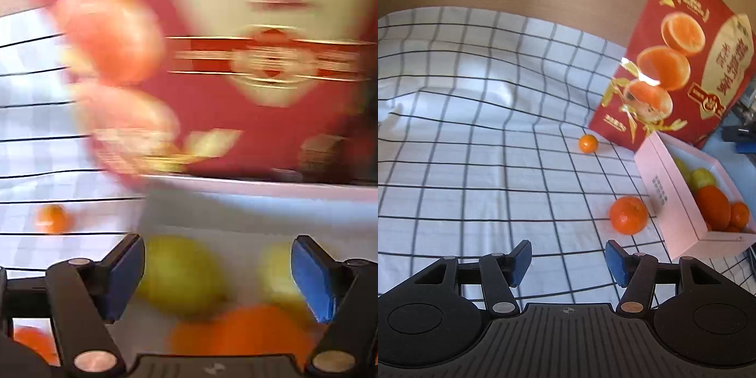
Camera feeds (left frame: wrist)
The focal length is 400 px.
What distance separates the box at (319, 202) from the camera? Give it in mm. Answer in JSON.
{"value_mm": 279}
What's the distance between the small orange at (52, 219) and the box at (319, 202)? Give it in mm. Answer in JSON.
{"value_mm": 240}
Checking: how far is the small orange at (52, 219) from my camera right now? Give it in mm. Answer in JSON.
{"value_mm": 367}
From this vantage point, how far off is the lemon at (181, 284)? Give it in mm. Answer in JSON.
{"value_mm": 261}
camera to the point at (147, 327) longer than camera to the point at (3, 324)? Answer in JSON.
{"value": true}
Where along the depth axis is the point at (47, 179), counting from the camera? Give it in mm. Answer in JSON.
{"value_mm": 404}
The point at (80, 289) is how far from the camera? Give it in mm. Answer in JSON.
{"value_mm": 83}
Depth estimate for the point at (344, 139), please. Give it in mm. Answer in JSON.
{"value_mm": 274}
